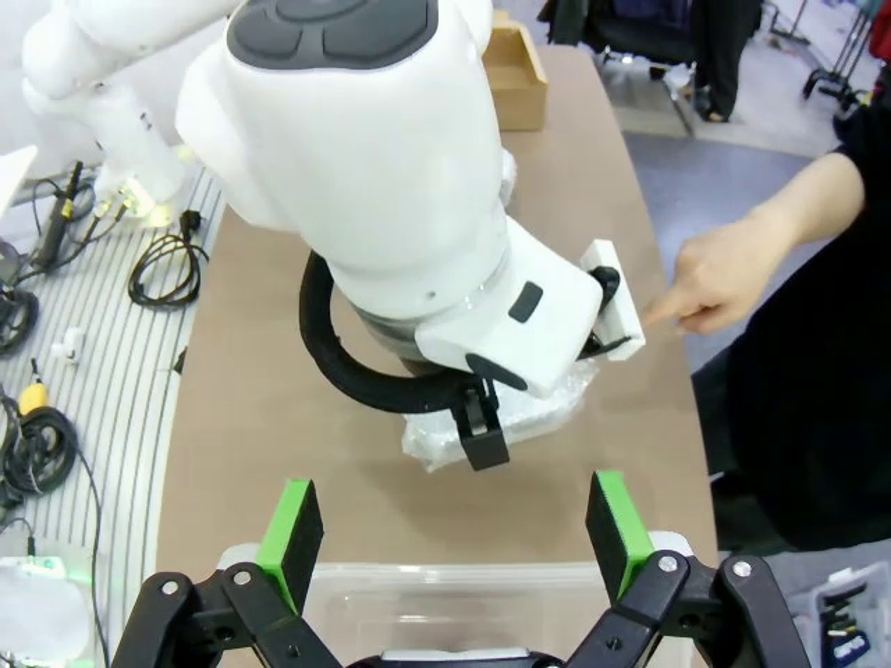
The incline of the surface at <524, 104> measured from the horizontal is 89 deg.
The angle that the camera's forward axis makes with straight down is 28 deg.
